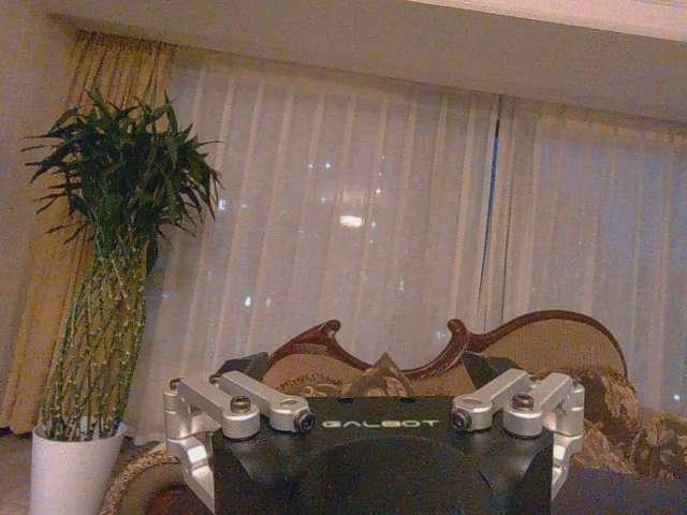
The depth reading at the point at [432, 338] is 2.57 m.
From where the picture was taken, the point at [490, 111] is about 2.69 m away.
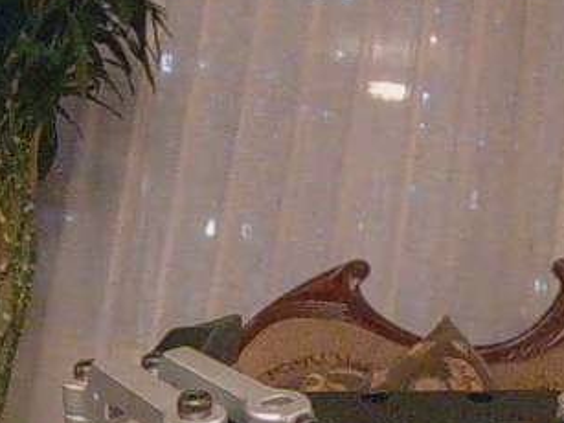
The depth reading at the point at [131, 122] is 2.64 m.
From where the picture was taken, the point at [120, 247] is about 2.64 m away.
